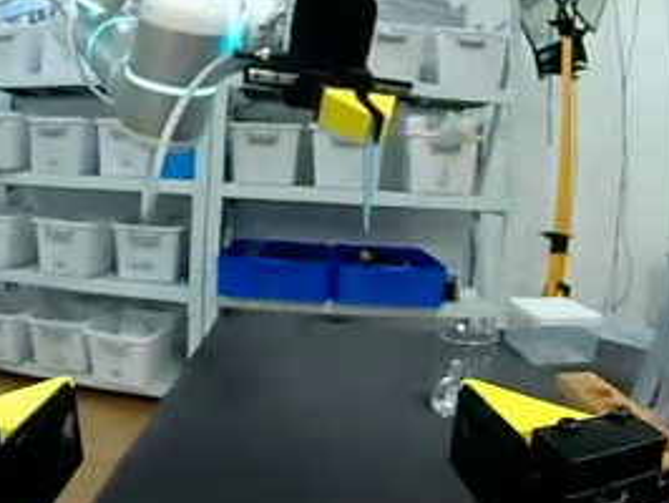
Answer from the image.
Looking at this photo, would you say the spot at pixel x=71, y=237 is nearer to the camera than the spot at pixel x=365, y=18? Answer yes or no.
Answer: No.
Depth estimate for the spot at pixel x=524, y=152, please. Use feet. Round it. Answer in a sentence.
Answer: The camera sees the spot at pixel x=524, y=152 at a depth of 8 feet.
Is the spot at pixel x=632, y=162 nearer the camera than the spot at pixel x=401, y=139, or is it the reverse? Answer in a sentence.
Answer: Between the spot at pixel x=632, y=162 and the spot at pixel x=401, y=139, the one closer to the camera is the spot at pixel x=401, y=139.
